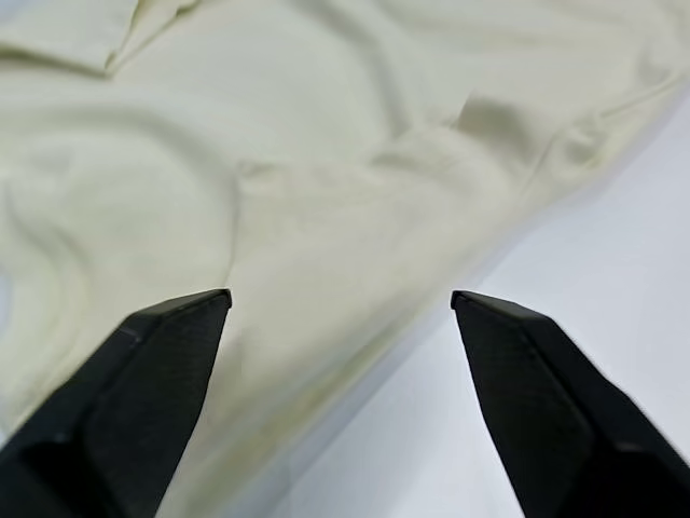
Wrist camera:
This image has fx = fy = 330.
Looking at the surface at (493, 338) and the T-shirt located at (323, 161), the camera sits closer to the surface at (493, 338).
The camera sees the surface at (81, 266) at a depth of 6.1 inches.
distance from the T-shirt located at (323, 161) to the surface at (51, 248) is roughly 5.5 inches
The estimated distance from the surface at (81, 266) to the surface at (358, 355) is 5.4 inches.
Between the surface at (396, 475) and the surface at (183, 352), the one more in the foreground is the surface at (183, 352).
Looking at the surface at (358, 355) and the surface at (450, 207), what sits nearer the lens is the surface at (358, 355).
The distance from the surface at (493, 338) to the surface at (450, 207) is 4.0 inches.
